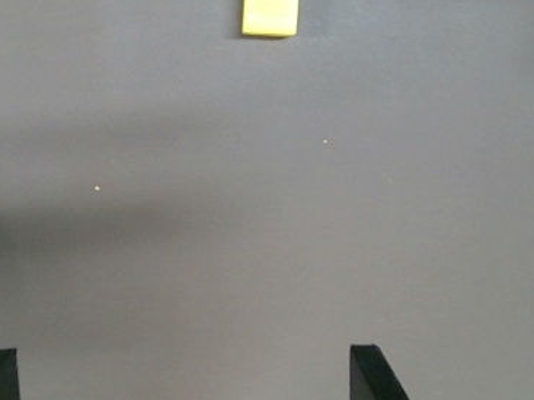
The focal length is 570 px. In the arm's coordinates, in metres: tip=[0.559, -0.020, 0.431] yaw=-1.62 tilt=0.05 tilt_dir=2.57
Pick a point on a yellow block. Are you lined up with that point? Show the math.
Yellow block: pixel (271, 0)
Where the gripper would land: (218, 143)
Gap right in the picture ≈ 0.052 m
Gap up in the picture ≈ 0.140 m
Picture right, in the arm's axes = (cos(yaw), sin(yaw)) = (cos(-1.62), sin(-1.62)) = (-0.049, -0.999)
Picture up, in the arm's axes = (-sin(yaw), cos(yaw)) = (0.999, -0.049)
Move = gap right · picture right + gap up · picture up = 0.052 · (-0.049, -0.999) + 0.140 · (0.999, -0.049) = (0.137, -0.059) m
Goal = tip + move = (0.559, -0.020) + (0.137, -0.059) = (0.696, -0.079) m
Distance to move = √(0.137² + (-0.059)²) = 0.149 m
Lined up (within 0.02 m)? 0.149 ≥ 0.02, so no
